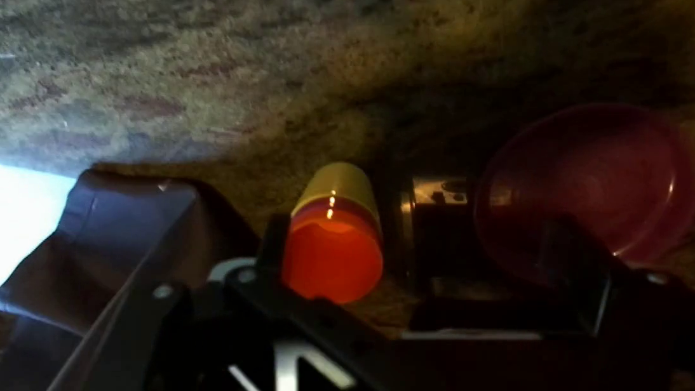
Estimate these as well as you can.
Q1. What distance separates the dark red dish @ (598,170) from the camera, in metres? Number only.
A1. 0.420

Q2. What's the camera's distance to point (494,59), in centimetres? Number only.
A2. 38.3

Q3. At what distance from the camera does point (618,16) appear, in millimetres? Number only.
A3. 362

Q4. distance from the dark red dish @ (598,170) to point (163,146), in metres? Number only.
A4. 0.397

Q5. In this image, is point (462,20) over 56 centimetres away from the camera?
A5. nope

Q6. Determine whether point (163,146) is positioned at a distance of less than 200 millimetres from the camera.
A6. nope

